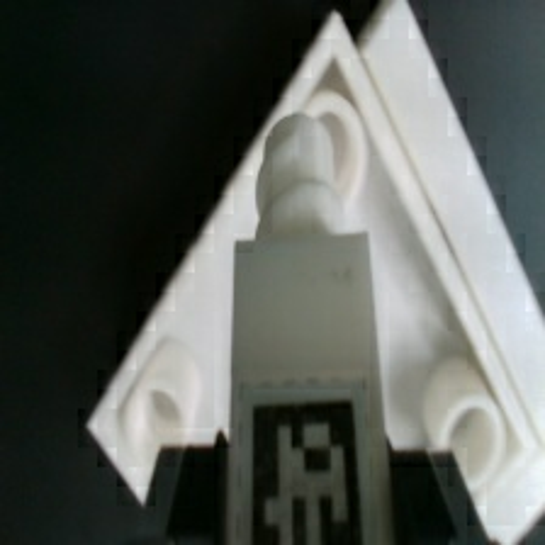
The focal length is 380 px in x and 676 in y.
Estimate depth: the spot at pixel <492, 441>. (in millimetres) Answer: 200 millimetres
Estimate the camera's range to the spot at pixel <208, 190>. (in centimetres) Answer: 20.7 centimetres
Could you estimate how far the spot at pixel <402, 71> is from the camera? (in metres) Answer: 0.169 metres
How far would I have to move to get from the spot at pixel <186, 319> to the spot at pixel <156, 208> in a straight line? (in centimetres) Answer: 3.8 centimetres
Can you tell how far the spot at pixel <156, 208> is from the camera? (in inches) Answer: 8.2 inches
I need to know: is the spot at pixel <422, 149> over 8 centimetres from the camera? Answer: yes
